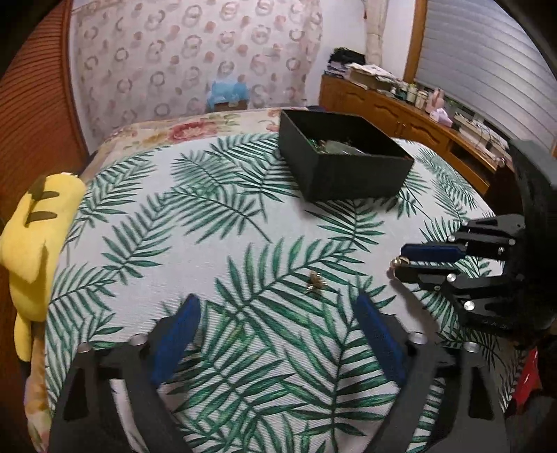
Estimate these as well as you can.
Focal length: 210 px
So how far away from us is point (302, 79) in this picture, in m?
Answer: Roughly 1.725 m from the viewpoint.
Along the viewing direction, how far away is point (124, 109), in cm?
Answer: I'd estimate 130.9 cm.
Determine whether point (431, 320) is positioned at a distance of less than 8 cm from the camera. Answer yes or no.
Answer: No.
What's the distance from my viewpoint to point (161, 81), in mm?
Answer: It's 1295 mm away.
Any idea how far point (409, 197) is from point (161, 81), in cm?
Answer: Looks like 206.7 cm.
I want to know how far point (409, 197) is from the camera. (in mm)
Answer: Maybe 243 mm.
